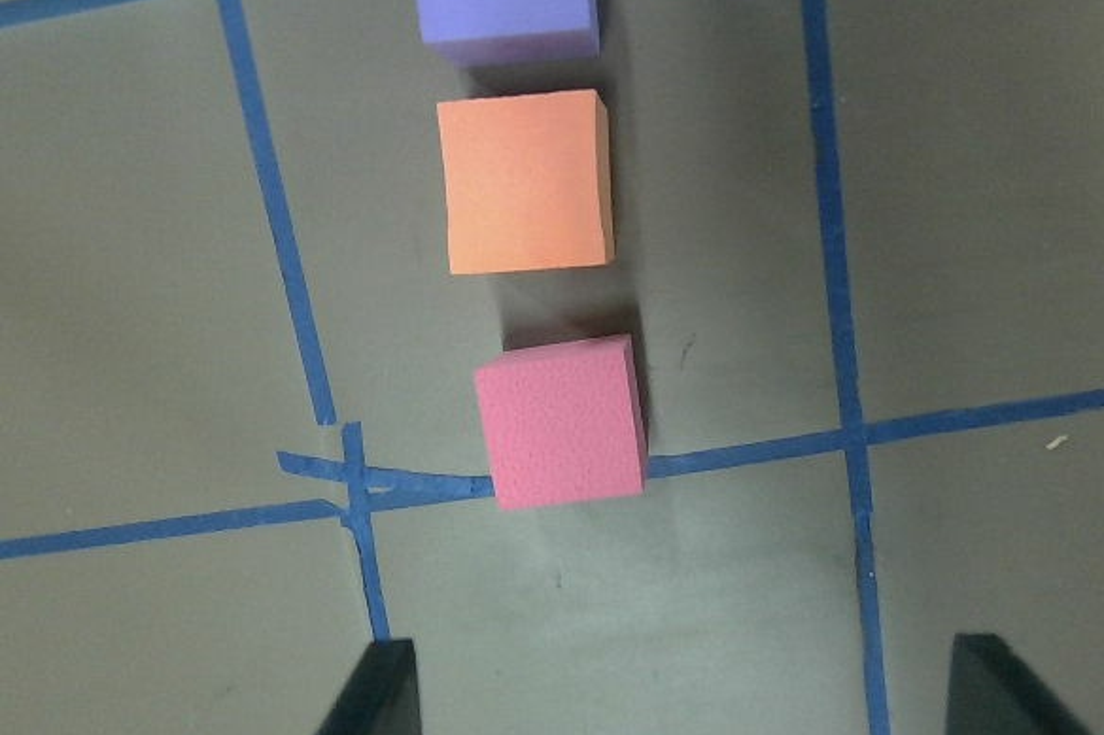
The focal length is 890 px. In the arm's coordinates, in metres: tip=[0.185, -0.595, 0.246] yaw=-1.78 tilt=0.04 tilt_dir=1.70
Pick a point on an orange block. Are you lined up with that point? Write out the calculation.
Orange block: pixel (526, 157)
Spot straight below the gripper: (679, 399)
Error right in the image ~ -0.055 m
Error up in the image ~ 0.102 m
Image right, in the arm's axes = (cos(yaw), sin(yaw)) = (cos(-1.78), sin(-1.78)) = (-0.208, -0.978)
Image up, in the arm's axes = (-sin(yaw), cos(yaw)) = (0.978, -0.208)
Move = error right * image right + error up * image up = -0.055 * (-0.208, -0.978) + 0.102 * (0.978, -0.208) = (0.111, 0.033) m
Target = tip + move = (0.185, -0.595) + (0.111, 0.033) = (0.296, -0.562) m
Distance to move = sqrt(0.111**2 + 0.033**2) = 0.116 m
Lined up (within 0.02 m)? 0.116 >= 0.02, so no
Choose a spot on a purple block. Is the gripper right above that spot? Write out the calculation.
Purple block: pixel (477, 21)
Spot straight below the gripper: (679, 399)
Error right in the image ~ -0.070 m
Error up in the image ~ 0.148 m
Image right, in the arm's axes = (cos(yaw), sin(yaw)) = (cos(-1.78), sin(-1.78)) = (-0.208, -0.978)
Image up, in the arm's axes = (-sin(yaw), cos(yaw)) = (0.978, -0.208)
Move = error right * image right + error up * image up = -0.070 * (-0.208, -0.978) + 0.148 * (0.978, -0.208) = (0.159, 0.038) m
Target = tip + move = (0.185, -0.595) + (0.159, 0.038) = (0.344, -0.557) m
Distance to move = sqrt(0.159**2 + 0.038**2) = 0.163 m
Lined up (within 0.02 m)? 0.163 >= 0.02, so no
